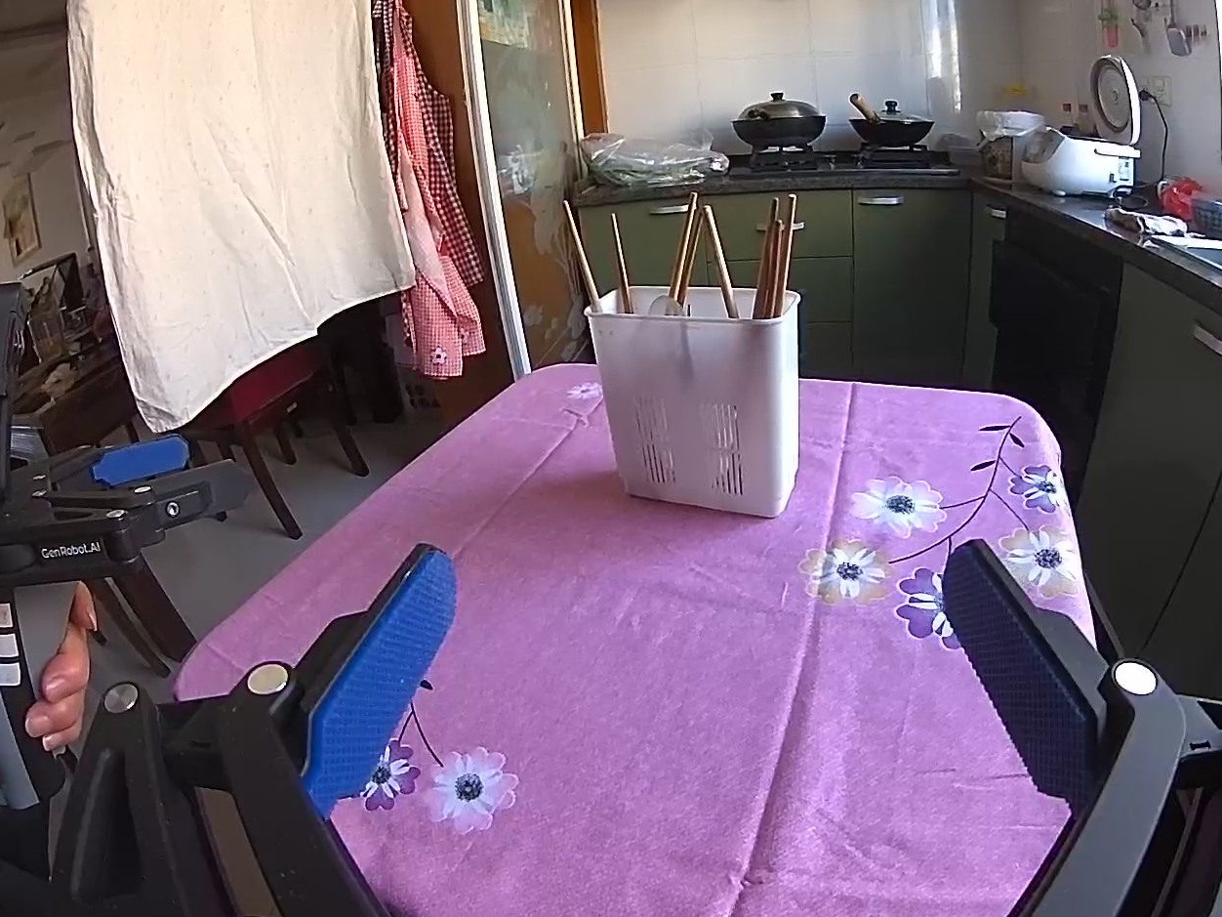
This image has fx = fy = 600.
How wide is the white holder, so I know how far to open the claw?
Close to 5.6 inches.
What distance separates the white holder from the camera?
Around 16.2 inches.
